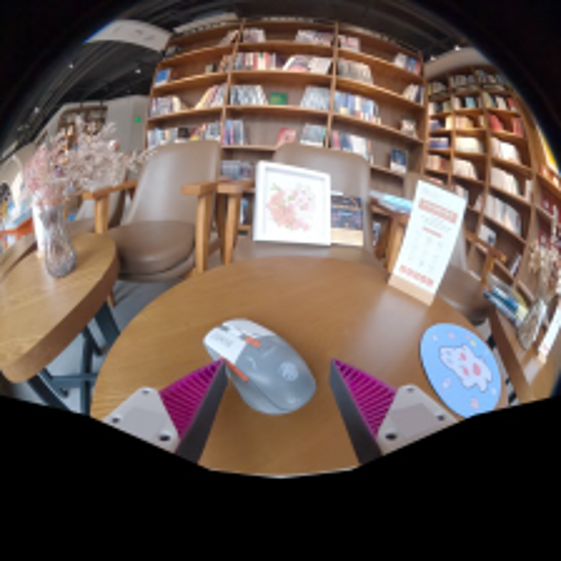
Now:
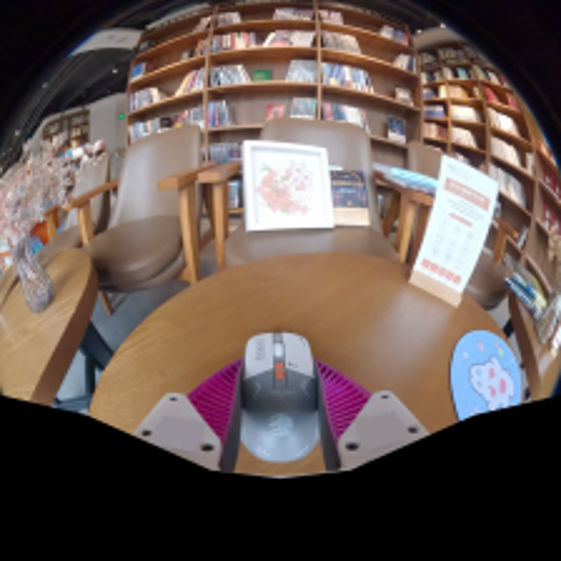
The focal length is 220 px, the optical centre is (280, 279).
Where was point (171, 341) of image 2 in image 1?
[194, 303]
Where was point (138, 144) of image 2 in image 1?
[160, 149]
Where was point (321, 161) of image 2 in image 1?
[325, 186]
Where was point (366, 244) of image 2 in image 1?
[358, 259]
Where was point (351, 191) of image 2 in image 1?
[349, 214]
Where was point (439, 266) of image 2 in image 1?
[414, 271]
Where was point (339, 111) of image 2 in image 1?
[346, 140]
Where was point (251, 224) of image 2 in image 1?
[259, 234]
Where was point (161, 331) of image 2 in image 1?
[185, 296]
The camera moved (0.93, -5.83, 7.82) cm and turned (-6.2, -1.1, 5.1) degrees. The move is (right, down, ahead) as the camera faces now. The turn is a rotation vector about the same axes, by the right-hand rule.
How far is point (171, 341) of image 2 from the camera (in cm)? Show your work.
Same point in image 1: (194, 303)
Lens distortion: too large to triangulate
Depth ≈ 22.0 cm
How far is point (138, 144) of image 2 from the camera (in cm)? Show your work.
Same point in image 1: (160, 149)
Lens distortion: too large to triangulate
Depth ≈ 71.6 cm
